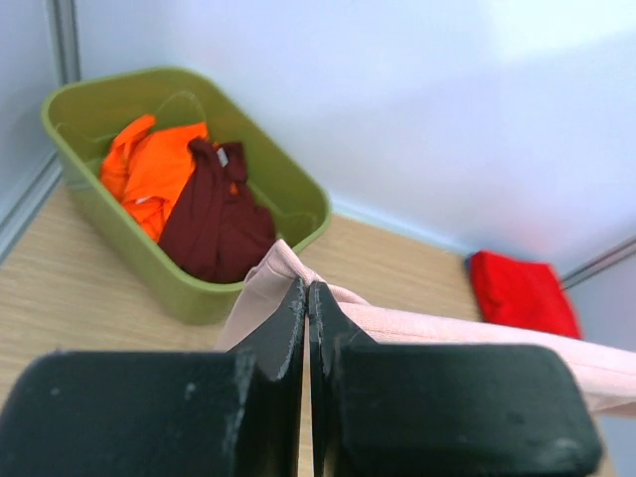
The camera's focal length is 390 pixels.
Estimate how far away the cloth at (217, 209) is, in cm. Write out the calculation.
Physical span ≈ 16.2 cm
Edges: (179, 198), (275, 227)
Span in the image = √((275 - 179)² + (227 - 198)²) = 100 px
Depth = focal length × physical span / span in the image = 390 × 16.2 / 100 = 63.2 cm
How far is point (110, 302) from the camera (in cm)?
55.4
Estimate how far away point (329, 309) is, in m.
0.111
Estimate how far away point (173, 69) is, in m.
0.627
